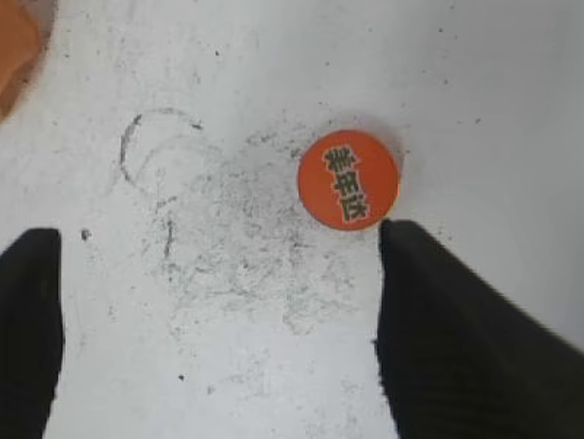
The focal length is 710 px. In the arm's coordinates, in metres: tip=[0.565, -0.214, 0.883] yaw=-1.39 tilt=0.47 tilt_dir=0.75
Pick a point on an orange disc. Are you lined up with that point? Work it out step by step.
Orange disc: pixel (348, 174)
Spot straight below the gripper: (296, 209)
Error right in the picture ≈ 0.015 m
Error up in the picture ≈ 0.010 m
Picture right, in the arm's axes = (cos(yaw), sin(yaw)) = (cos(-1.39), sin(-1.39)) = (0.180, -0.984)
Picture up, in the arm's axes = (-sin(yaw), cos(yaw)) = (0.984, 0.180)
Move = error right × picture right + error up × picture up = 0.015 × (0.180, -0.984) + 0.010 × (0.984, 0.180) = (0.013, -0.013) m
Target = tip + move = (0.565, -0.214) + (0.013, -0.013) = (0.578, -0.227) m
Distance to move = √(0.013² + (-0.013)²) = 0.018 m
Lined up (within 0.02 m)? 0.018 < 0.02, so yes
